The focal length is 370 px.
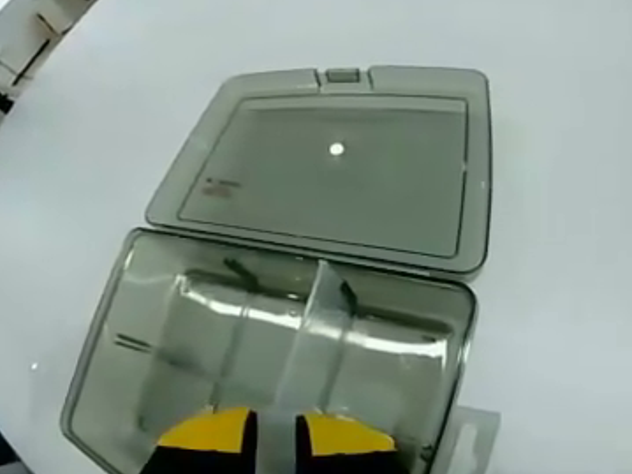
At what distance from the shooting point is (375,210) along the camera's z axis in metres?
0.160

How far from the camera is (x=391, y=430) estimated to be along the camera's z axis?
0.459ft

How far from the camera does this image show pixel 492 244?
16.4 centimetres

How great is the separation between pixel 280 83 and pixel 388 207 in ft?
0.359

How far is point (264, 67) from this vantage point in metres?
0.273

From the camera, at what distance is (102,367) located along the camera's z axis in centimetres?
15.6

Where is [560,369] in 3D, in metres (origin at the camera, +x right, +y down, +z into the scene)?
(0.108, 0.055, 0.129)

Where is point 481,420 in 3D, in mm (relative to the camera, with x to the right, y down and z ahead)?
(53, 56, 99)

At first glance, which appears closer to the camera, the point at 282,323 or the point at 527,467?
the point at 527,467

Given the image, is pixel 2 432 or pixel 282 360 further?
pixel 2 432

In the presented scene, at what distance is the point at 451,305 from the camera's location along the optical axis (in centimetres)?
12.2

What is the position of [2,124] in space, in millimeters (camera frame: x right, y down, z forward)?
(-597, -228, 508)

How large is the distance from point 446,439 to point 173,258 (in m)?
0.156

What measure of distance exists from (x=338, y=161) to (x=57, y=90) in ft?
1.694

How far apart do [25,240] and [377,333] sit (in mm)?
346

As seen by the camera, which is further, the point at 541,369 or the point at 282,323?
the point at 282,323

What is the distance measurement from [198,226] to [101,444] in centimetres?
12.2

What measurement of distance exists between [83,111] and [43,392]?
0.317m

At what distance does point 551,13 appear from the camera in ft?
0.705

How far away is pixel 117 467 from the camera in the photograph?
0.124 m

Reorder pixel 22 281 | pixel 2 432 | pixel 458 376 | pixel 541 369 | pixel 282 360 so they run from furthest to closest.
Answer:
pixel 22 281 → pixel 2 432 → pixel 282 360 → pixel 541 369 → pixel 458 376

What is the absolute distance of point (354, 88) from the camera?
197 mm

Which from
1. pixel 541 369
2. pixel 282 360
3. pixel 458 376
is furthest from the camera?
pixel 282 360
